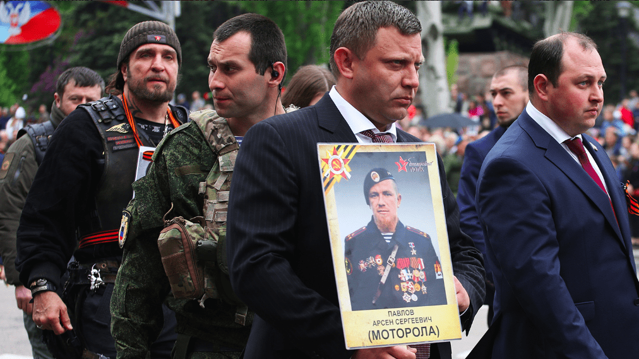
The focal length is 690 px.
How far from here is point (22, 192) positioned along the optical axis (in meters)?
4.82

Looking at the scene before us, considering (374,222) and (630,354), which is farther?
(630,354)

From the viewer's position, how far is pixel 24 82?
3734cm

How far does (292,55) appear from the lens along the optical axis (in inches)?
1142

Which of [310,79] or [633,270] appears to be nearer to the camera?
[633,270]

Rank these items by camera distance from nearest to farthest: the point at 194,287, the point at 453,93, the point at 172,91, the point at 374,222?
the point at 374,222, the point at 194,287, the point at 172,91, the point at 453,93

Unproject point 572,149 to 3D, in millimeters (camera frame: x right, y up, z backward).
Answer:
(1148, 135, -3127)

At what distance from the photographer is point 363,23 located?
87.4 inches

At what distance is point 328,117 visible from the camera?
7.36 ft

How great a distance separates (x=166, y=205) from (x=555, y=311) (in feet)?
5.43

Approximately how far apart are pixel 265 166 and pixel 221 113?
940mm

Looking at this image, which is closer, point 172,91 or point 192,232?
point 192,232

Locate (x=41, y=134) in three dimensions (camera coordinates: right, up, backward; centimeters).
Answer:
(-199, 33, -494)

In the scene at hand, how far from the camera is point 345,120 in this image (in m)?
2.25

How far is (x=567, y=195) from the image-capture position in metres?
2.87

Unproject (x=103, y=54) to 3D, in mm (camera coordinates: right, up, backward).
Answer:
(-10346, 5998, -33062)

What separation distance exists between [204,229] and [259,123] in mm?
791

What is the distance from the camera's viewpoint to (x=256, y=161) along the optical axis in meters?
2.09

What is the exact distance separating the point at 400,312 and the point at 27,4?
74.2 feet

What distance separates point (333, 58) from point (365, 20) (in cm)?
19

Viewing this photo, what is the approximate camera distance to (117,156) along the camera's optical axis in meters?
3.66

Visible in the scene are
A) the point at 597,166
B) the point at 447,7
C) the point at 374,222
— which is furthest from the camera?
the point at 447,7

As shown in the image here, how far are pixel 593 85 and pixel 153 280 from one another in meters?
2.12
